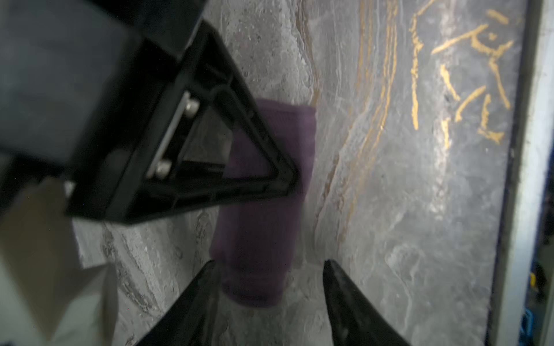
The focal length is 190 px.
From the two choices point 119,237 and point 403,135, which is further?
point 119,237

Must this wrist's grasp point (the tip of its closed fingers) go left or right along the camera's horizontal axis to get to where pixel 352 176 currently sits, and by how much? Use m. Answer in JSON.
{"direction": "right", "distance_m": 0.052}

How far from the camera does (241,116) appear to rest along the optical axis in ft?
0.267

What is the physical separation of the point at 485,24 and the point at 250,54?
118 millimetres

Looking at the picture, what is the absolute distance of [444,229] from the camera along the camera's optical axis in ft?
0.367

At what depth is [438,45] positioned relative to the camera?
94 millimetres

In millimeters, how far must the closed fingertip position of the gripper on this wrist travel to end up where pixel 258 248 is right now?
17

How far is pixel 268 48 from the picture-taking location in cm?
12.4

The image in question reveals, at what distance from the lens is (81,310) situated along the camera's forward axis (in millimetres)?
76

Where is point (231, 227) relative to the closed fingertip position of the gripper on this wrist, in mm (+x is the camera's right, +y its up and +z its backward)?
(-22, 17, -14)

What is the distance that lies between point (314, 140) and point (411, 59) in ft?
0.203

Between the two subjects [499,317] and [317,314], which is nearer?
[499,317]

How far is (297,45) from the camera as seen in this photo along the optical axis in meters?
0.117

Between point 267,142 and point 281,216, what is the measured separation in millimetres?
43

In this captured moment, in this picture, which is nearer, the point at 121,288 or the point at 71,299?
the point at 71,299

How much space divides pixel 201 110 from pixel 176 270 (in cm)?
21.4

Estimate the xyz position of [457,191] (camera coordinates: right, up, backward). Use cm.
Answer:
(10.0, -1.4, -10.5)

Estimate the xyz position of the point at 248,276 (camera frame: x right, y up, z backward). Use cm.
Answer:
(-1.4, -6.0, -11.0)

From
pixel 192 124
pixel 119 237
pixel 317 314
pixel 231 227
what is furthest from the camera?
pixel 119 237

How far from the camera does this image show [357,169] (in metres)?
0.121

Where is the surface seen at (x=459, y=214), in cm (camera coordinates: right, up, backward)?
(10.3, -2.6, -10.7)

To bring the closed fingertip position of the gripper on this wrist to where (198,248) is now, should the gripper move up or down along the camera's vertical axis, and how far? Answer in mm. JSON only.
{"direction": "down", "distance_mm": 30}

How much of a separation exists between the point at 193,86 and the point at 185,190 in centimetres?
3.3

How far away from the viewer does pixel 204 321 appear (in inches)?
3.17

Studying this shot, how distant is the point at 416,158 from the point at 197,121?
114mm

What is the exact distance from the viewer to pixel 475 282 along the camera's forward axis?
112 mm

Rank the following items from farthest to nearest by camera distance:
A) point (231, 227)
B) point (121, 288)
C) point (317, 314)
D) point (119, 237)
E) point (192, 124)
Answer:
point (121, 288) > point (119, 237) > point (317, 314) > point (231, 227) > point (192, 124)
